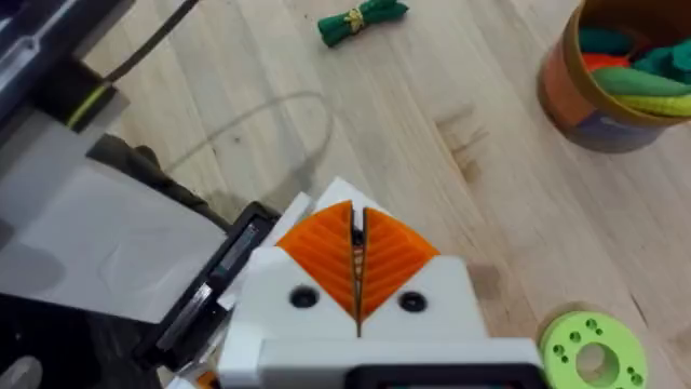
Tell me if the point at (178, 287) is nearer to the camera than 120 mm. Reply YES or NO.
NO

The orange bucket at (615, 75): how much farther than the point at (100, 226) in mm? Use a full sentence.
The extra depth of the orange bucket at (615, 75) over the point at (100, 226) is 163 mm.

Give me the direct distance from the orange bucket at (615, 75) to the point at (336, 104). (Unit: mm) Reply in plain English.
Straight-line distance, the orange bucket at (615, 75) to the point at (336, 104): 255 mm.

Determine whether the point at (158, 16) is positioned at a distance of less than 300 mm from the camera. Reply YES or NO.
NO

